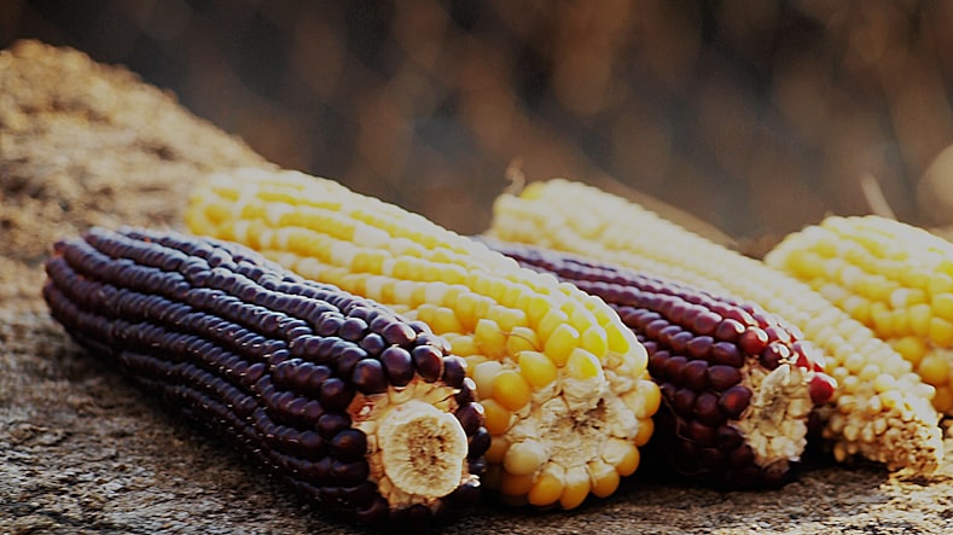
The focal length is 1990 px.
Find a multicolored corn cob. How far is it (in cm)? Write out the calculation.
Pixel: (483, 315)
Endpoints: (240, 170), (639, 446)
Size in the image = √((639 − 240)² + (446 − 170)²) = 485 px
Actual size ≈ 13.4 cm
Depth = focal length × actual size / size in the image = 1990 × 13.4 / 485 = 55.0 cm
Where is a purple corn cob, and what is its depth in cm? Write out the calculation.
Pixel: (283, 371)
Endpoints: (54, 248), (478, 480)
Size in the image = √((478 − 54)² + (480 − 248)²) = 483 px
Actual size ≈ 12.6 cm
Depth = focal length × actual size / size in the image = 1990 × 12.6 / 483 = 51.9 cm
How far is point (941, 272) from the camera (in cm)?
62.3
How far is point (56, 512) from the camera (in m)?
0.505
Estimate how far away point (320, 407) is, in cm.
50.6
